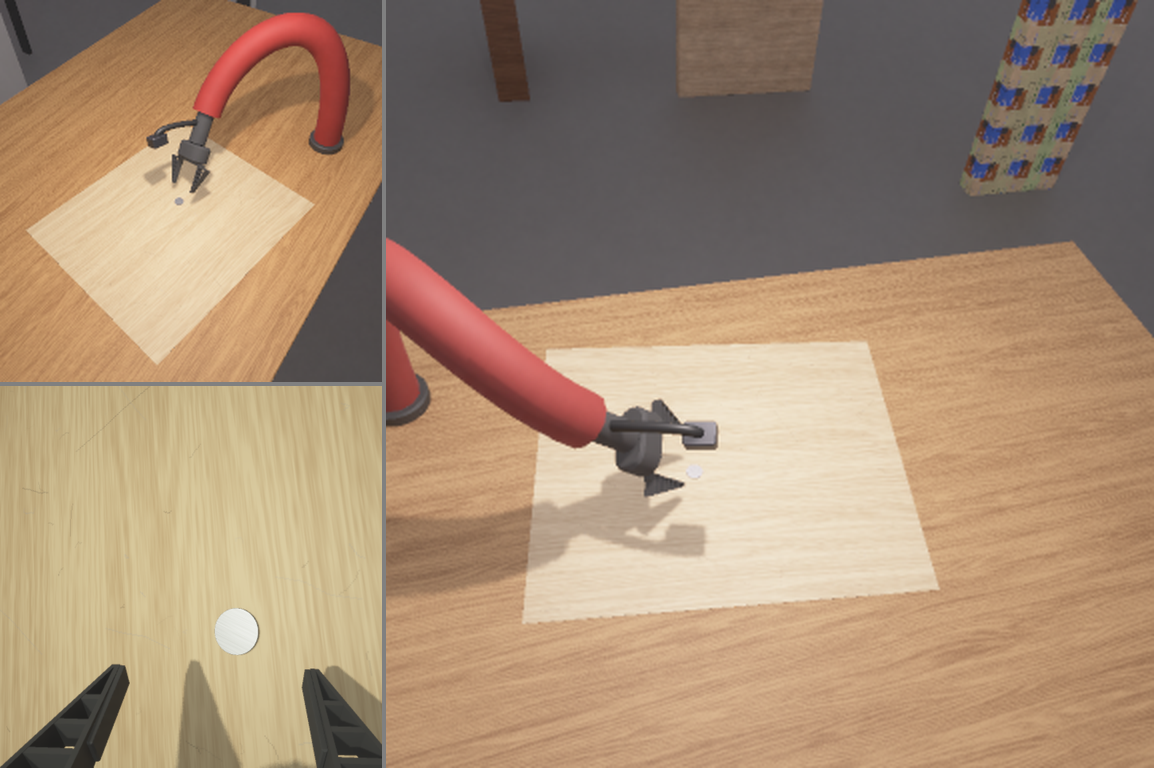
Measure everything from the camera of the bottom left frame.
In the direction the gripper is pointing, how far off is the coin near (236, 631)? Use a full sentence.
The coin near (236, 631) lies ahead of the gripper tips, along the gripper axis, by 0.036 m.
